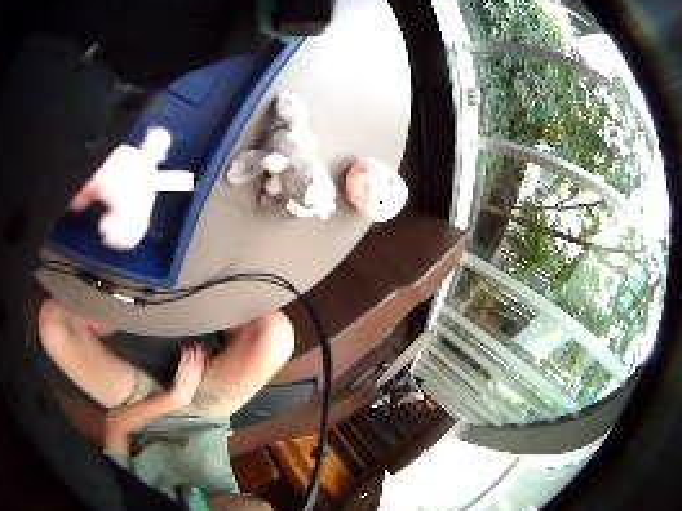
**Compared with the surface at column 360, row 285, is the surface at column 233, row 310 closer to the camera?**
yep

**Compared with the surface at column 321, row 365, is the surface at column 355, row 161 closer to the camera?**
yep

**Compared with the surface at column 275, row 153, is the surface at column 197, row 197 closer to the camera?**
yep

